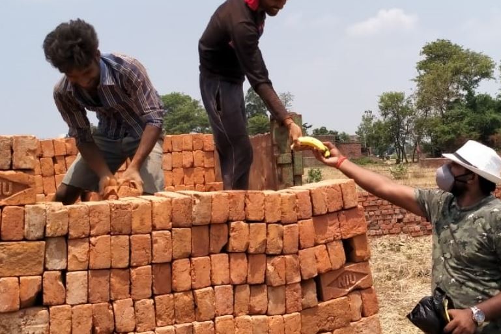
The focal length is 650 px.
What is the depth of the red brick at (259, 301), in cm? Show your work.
Opposite edges: (259, 284), (258, 314)
Actual span ~ 17.1 cm
Span in pixels = sqrt((259 - 258)**2 + (314 - 284)**2) = 30 px
Distance = focal length * actual span / span in pixels = 650 * 17.1 / 30 = 370.5 cm
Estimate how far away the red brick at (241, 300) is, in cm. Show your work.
Opposite edges: (241, 284), (241, 315)
Actual span ~ 17.2 cm
Span in pixels = 315 - 284 = 31 px
Distance = focal length * actual span / span in pixels = 650 * 17.2 / 31 = 360.6 cm
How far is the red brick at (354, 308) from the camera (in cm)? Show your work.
Opposite edges: (354, 291), (358, 320)
Actual span ~ 17.7 cm
Span in pixels = sqrt((358 - 354)**2 + (320 - 291)**2) = 29 px
Distance = focal length * actual span / span in pixels = 650 * 17.7 / 29 = 396.7 cm
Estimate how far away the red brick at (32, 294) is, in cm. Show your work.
Opposite edges: (30, 276), (30, 306)
Actual span ~ 15.4 cm
Span in pixels = 306 - 276 = 30 px
Distance = focal length * actual span / span in pixels = 650 * 15.4 / 30 = 333.7 cm
